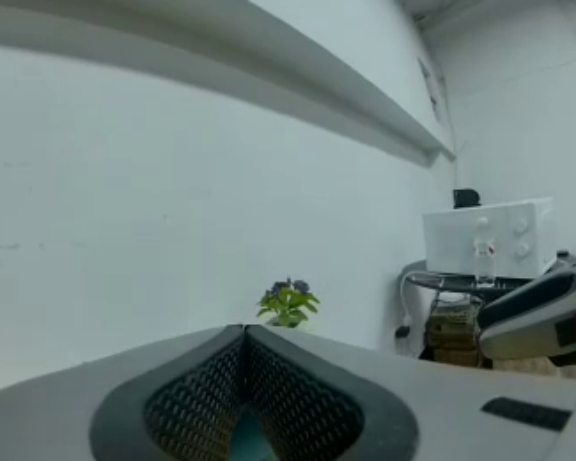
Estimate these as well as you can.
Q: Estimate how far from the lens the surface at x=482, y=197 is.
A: Depth: 2.49 m.
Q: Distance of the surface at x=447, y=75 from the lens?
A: The surface at x=447, y=75 sits about 2.58 m away.
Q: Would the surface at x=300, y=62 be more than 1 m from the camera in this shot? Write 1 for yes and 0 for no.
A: 0
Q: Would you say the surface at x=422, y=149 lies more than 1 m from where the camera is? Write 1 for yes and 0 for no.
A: 1
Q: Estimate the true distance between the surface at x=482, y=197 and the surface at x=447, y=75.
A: 1.43 m or so.
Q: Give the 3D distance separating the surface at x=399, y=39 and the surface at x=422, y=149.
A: I'd say 0.86 m.
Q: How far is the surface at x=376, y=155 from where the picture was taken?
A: Roughly 1.27 m from the viewpoint.
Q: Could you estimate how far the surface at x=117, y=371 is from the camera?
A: The depth is 0.07 m.
